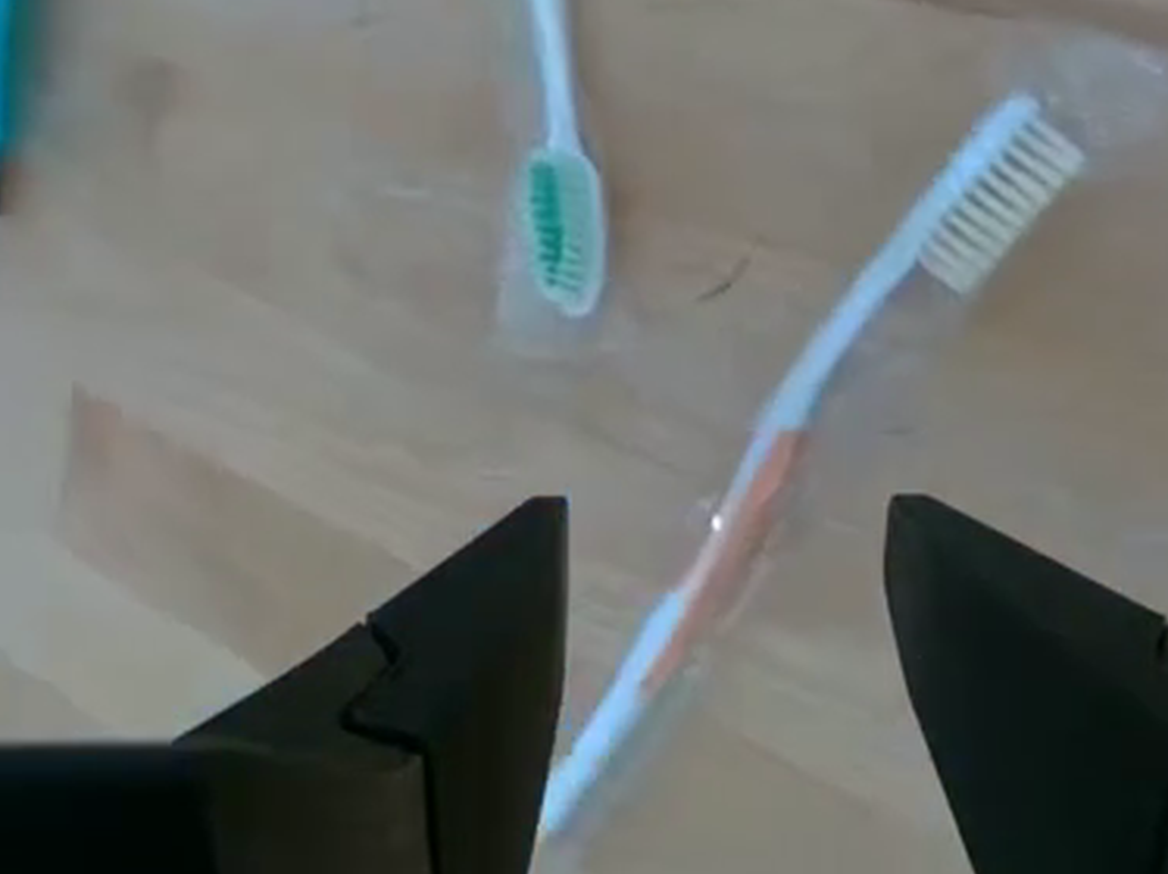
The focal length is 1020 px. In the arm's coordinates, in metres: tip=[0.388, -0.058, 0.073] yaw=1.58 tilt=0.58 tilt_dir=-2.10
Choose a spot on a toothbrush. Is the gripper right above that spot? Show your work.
Toothbrush: at (1000, 182)
Going straight down, the gripper lands at: (905, 437)
Gap right in the image ≈ 0.015 m
Gap up in the image ≈ 0.043 m
Image right, in the arm's axes = (cos(yaw), sin(yaw)) = (cos(1.58), sin(1.58)) = (-0.009, 1.000)
Image up, in the arm's axes = (-sin(yaw), cos(yaw)) = (-1.000, -0.009)
Move = gap right * image right + gap up * image up = 0.015 * (-0.009, 1.000) + 0.043 * (-1.000, -0.009) = (-0.043, 0.015) m
New position = tip + move = (0.388, -0.058) + (-0.043, 0.015) = (0.345, -0.043) m
Length of the move = sqrt((-0.043)^2 + 0.015^2) = 0.046 m
Lined up (within 0.02 m)? 0.046 >= 0.02, so no
